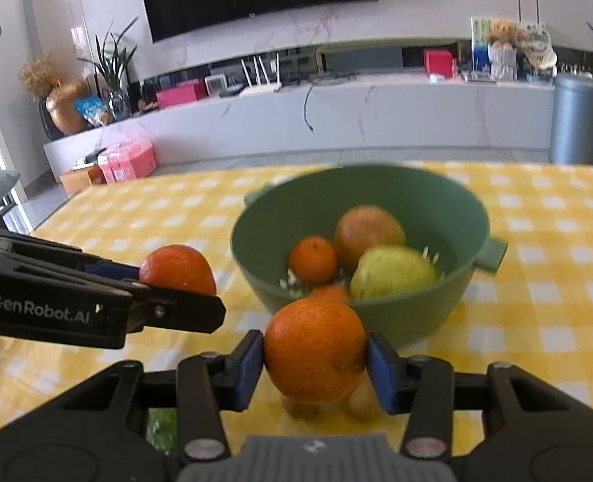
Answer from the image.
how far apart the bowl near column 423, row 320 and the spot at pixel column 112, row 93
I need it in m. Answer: Just about 2.306 meters.
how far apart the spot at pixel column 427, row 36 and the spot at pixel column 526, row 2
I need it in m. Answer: Just about 0.568 meters.
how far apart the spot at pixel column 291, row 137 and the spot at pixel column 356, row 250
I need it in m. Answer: Just about 1.534 meters.
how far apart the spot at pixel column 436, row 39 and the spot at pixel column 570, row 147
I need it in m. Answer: Just about 0.815 meters.
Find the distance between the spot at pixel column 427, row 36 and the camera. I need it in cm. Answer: Looks like 155.9 centimeters.
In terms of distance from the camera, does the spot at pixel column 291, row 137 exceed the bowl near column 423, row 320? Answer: Yes.
